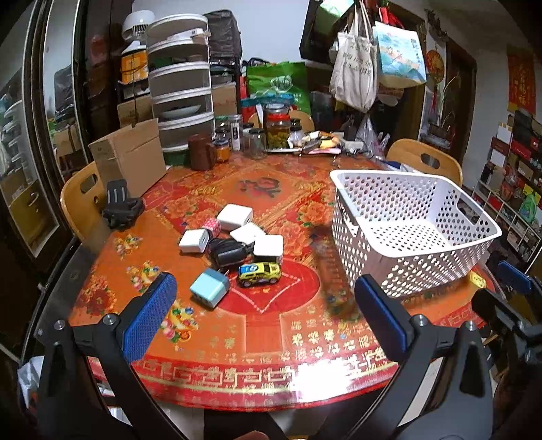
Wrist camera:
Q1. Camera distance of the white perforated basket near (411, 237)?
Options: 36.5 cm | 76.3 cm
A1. 36.5 cm

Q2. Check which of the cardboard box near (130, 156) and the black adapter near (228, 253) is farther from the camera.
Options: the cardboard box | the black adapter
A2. the cardboard box

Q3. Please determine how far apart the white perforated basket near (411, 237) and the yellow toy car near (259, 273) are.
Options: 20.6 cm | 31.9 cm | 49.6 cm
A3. 31.9 cm

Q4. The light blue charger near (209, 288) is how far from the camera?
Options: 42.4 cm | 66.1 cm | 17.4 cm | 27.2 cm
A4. 27.2 cm

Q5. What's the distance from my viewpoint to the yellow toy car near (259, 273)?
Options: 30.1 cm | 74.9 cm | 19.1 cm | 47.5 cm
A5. 30.1 cm

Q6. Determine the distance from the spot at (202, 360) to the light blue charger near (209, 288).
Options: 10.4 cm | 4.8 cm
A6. 10.4 cm

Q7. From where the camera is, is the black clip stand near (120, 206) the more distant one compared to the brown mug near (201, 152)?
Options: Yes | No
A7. No

